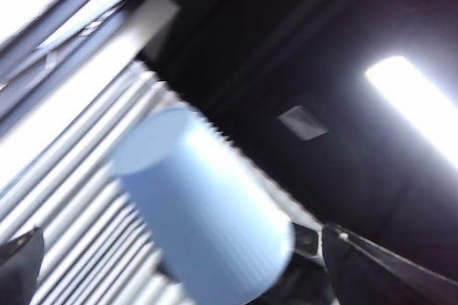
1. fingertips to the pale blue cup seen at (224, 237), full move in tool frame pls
Go 0.023 m to the right, 0.052 m down and 0.085 m forward.
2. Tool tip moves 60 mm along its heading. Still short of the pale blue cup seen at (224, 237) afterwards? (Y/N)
Y
